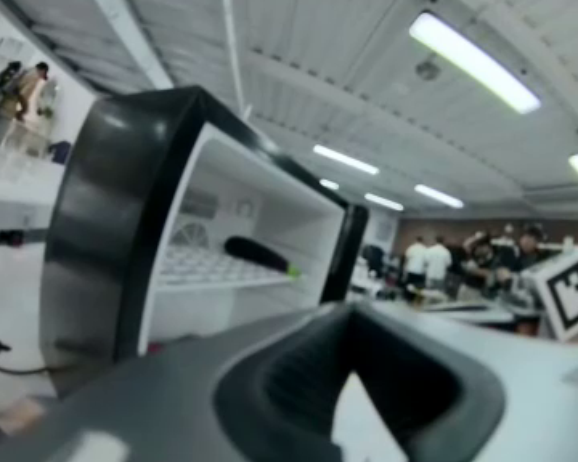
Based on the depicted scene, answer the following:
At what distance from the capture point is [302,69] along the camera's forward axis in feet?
8.173

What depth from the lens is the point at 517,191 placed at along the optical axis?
9.755 feet

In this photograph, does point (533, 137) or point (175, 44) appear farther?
point (533, 137)

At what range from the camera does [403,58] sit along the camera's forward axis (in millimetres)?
1689

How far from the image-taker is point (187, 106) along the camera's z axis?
0.560 ft

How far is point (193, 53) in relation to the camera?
1.130m

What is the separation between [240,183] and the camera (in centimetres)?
52.2

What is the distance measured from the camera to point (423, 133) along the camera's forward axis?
275.6cm

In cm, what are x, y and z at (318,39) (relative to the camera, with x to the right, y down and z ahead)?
(20.1, -184.1, 188.0)

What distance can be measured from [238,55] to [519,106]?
2.979m

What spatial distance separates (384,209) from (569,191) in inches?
135.19

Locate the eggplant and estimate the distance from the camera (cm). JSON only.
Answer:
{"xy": [254, 254], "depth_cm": 49.4}

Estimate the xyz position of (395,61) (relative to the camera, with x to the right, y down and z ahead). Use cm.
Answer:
(95.7, -160.6, 177.3)

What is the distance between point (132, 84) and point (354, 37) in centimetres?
196.4

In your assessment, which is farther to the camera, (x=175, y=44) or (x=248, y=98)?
(x=248, y=98)

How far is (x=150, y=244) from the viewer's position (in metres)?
0.186

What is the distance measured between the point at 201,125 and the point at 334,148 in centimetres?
455.0

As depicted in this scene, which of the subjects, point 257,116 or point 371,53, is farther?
point 257,116
